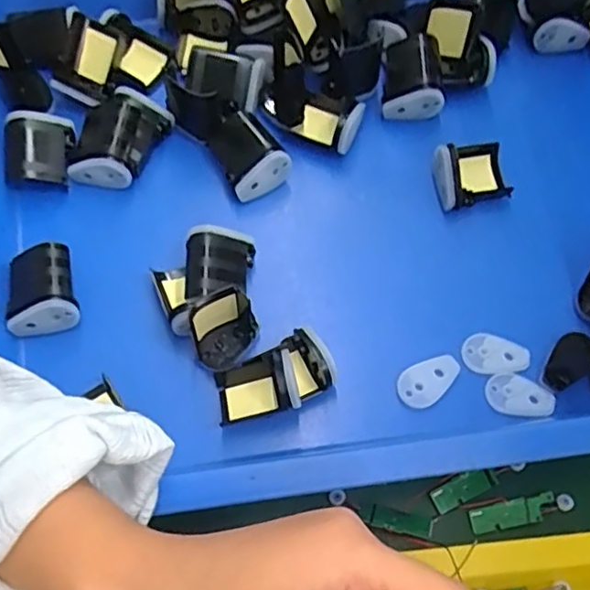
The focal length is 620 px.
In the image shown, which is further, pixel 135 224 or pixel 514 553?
pixel 135 224

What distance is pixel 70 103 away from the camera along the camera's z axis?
0.390 meters

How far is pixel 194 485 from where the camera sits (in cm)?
26.1

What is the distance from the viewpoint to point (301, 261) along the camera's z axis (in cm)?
35.5

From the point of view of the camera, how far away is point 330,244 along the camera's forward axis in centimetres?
36.1

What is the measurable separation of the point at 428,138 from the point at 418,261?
0.086 m

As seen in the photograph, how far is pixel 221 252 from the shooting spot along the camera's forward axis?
334 millimetres

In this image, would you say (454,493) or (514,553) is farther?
(454,493)

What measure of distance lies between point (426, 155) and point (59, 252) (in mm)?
219

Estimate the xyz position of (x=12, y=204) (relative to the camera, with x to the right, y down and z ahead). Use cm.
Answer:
(-15.5, -4.6, 36.0)

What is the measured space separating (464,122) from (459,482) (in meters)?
0.221

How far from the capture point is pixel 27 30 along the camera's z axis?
0.402 meters

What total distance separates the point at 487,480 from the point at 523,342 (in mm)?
78

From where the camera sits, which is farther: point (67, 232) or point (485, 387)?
point (67, 232)

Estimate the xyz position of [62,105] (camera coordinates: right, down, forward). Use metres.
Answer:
(-0.135, -0.105, 0.390)

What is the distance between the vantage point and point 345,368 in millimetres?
325

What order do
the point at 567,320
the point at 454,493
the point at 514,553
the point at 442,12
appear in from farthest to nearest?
the point at 442,12
the point at 567,320
the point at 454,493
the point at 514,553

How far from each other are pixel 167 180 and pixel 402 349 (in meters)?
0.166

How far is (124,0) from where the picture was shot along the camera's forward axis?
1.338 ft

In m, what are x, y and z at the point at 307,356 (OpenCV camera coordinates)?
(0.007, 0.033, 0.313)

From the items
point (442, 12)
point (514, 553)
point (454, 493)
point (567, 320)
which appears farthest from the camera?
point (442, 12)

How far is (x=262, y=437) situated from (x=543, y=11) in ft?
1.022

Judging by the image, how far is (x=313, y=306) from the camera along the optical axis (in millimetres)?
342
